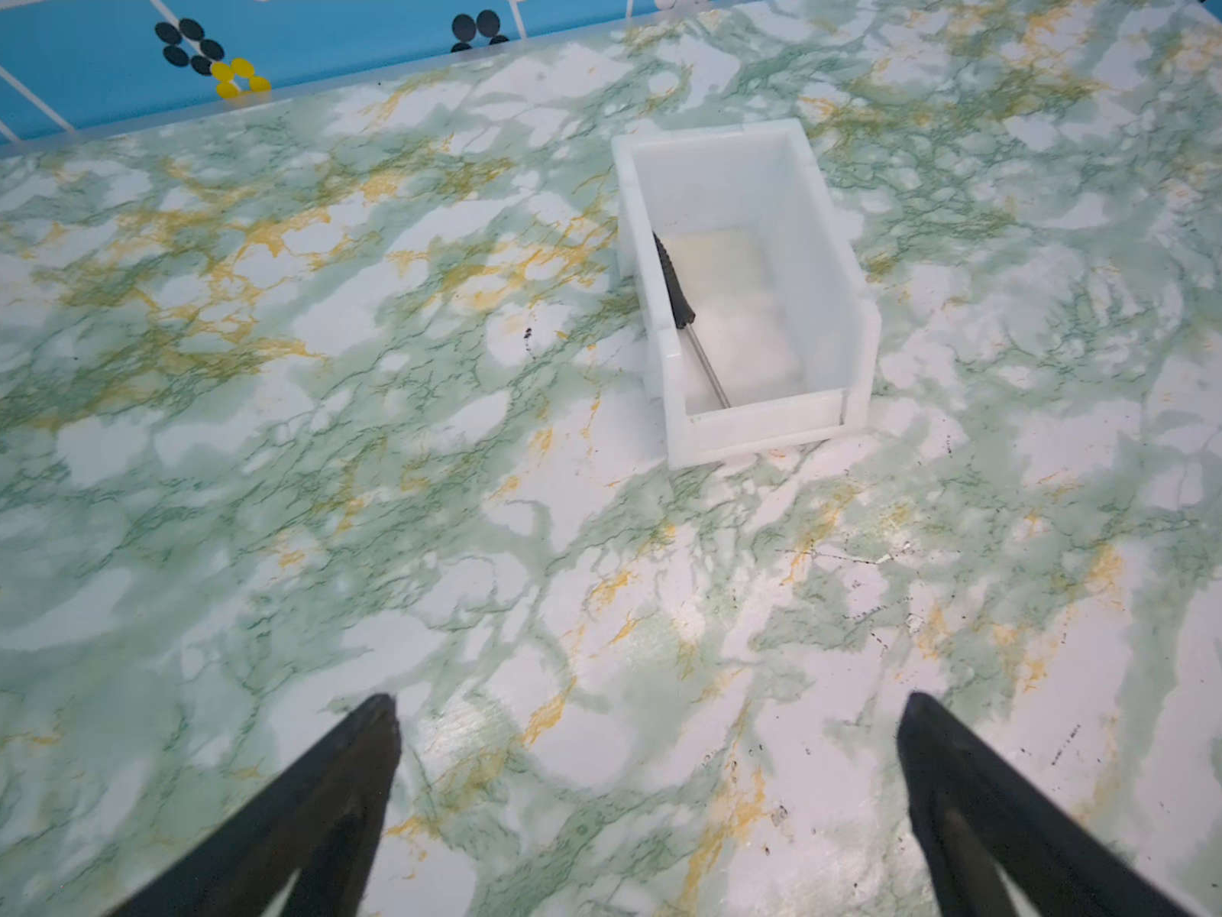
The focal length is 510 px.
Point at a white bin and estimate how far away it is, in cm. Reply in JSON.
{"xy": [728, 189], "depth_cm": 35.0}
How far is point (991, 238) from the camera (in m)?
0.408
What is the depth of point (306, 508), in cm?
29.7
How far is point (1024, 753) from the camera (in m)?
0.279
